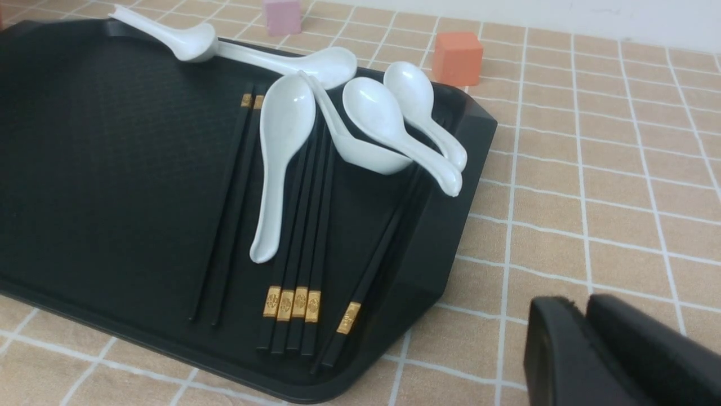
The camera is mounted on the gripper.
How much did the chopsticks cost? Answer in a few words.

Can't tell from the photo.

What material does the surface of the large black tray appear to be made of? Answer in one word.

Plastic

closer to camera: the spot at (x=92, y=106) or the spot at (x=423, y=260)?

The spot at (x=423, y=260).

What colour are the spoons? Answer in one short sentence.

The spoons are white.

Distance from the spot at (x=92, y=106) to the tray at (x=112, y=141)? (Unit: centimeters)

5.4 centimetres.

